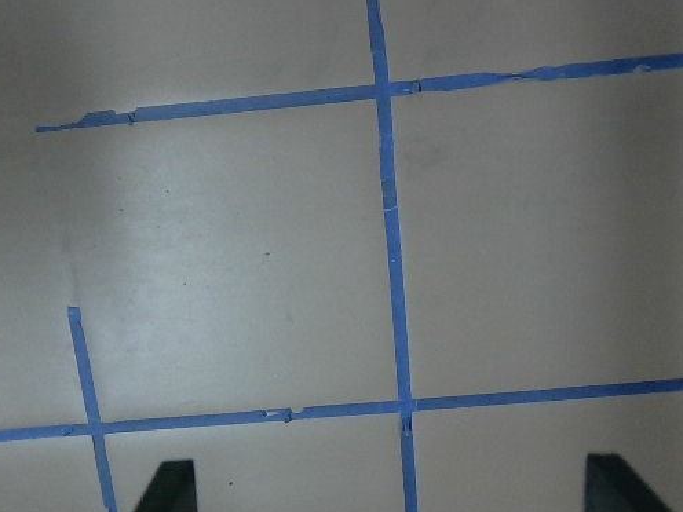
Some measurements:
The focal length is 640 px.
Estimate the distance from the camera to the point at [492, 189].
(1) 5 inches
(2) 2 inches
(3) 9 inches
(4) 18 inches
4
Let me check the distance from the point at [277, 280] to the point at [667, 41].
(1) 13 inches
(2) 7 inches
1
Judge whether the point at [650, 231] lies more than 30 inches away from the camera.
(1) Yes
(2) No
2
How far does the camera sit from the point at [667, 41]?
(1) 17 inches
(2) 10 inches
1
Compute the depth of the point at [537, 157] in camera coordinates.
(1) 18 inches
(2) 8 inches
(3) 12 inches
1
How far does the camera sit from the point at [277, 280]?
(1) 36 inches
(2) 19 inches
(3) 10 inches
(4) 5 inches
2
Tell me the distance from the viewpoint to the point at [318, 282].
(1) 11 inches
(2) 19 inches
2
